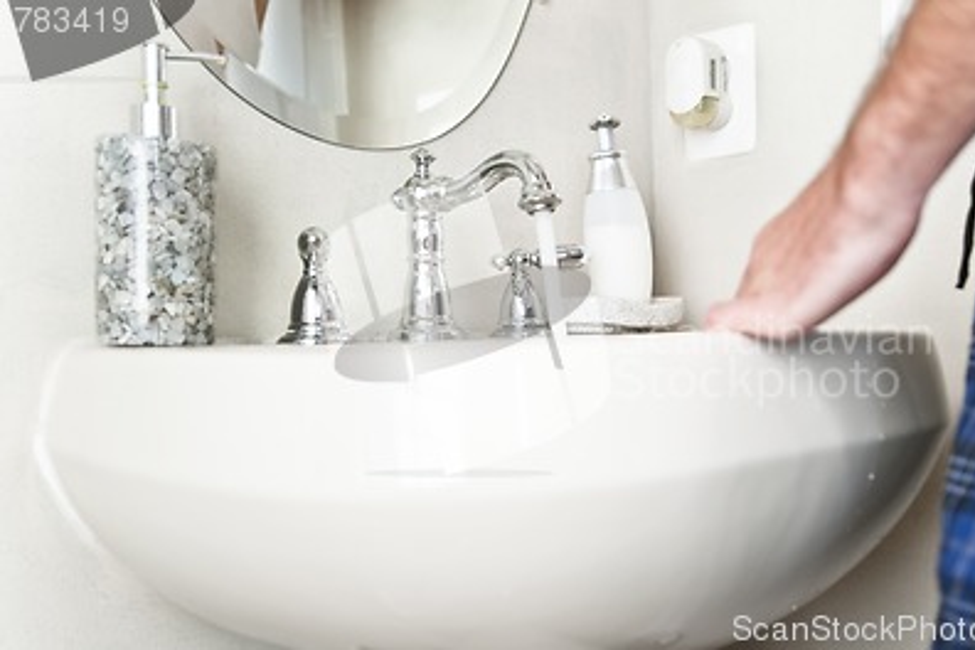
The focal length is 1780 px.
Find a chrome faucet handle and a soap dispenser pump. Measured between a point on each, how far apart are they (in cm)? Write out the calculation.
Chrome faucet handle: at (316, 296), depth ≈ 118.8 cm
Soap dispenser pump: at (156, 222), depth ≈ 108.2 cm
Gap in the image plane ≈ 9.0 cm
Depth gap = 118.8 - 108.2 = 10.6 cm
Total distance = √(gap in the image plane² + depth gap²) = √(9.0² + 10.6²) = 13.9 cm
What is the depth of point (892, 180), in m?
0.906
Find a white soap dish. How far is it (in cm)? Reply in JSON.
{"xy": [626, 316], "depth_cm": 131.9}
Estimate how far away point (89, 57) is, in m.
1.145
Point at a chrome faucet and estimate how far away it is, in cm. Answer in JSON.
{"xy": [429, 232], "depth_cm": 123.2}
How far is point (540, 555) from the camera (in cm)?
91.7
